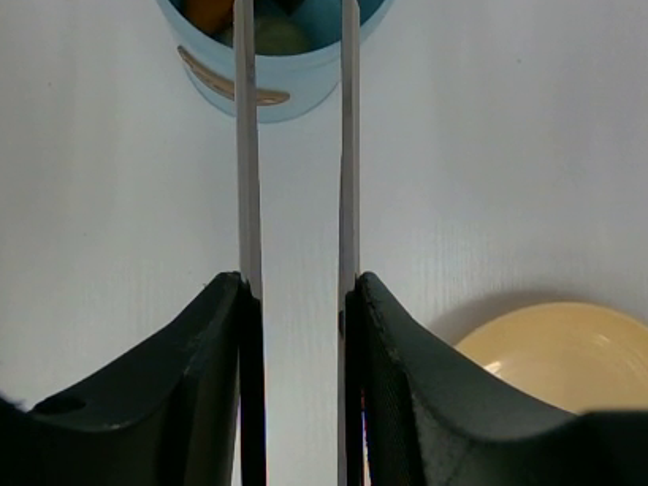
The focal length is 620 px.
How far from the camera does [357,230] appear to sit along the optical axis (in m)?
0.39

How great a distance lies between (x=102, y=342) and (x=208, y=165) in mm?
126

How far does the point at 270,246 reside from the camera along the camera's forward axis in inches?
15.04

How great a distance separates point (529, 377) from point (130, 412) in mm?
366

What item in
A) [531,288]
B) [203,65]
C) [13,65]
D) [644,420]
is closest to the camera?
[644,420]

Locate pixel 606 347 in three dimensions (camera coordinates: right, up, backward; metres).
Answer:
(0.177, -0.065, -0.400)

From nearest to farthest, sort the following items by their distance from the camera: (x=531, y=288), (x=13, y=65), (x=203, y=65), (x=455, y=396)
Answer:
(x=455, y=396)
(x=203, y=65)
(x=13, y=65)
(x=531, y=288)

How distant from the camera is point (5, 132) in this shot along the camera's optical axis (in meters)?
0.36

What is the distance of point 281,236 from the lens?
0.38 metres

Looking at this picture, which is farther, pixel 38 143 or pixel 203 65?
pixel 38 143

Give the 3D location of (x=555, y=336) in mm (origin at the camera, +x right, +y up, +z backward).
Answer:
(144, -58, -397)

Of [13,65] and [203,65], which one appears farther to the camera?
[13,65]

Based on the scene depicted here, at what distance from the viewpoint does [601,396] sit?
40.5 centimetres

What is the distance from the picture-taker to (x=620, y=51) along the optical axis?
1.326 feet

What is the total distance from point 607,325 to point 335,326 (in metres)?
0.17

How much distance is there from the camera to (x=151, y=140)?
14.61 inches

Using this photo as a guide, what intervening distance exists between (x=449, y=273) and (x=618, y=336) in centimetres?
11.1

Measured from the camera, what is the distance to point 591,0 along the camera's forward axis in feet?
1.31

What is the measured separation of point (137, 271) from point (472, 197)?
21.4 centimetres

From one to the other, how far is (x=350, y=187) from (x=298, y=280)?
6.6 cm

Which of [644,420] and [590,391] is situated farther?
[590,391]

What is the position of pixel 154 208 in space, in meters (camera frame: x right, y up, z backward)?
(-0.104, 0.021, -0.373)

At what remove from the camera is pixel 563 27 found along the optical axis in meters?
0.40
